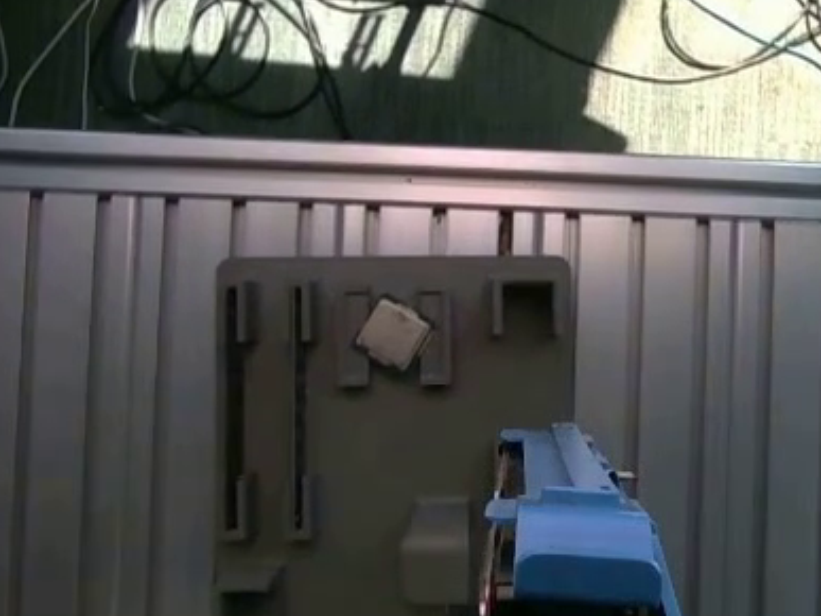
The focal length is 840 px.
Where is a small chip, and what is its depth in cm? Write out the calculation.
Location: (393, 338)
Edges: (378, 363), (411, 308)
Apparent size = sqrt((411 - 378)^2 + (363 - 308)^2) = 64 px
True size ≈ 3.7 cm
Depth = focal length * true size / apparent size = 840 * 3.7 / 64 = 48.6 cm
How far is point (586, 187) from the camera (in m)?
0.51
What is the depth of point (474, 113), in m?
1.36
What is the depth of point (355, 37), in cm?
135.9
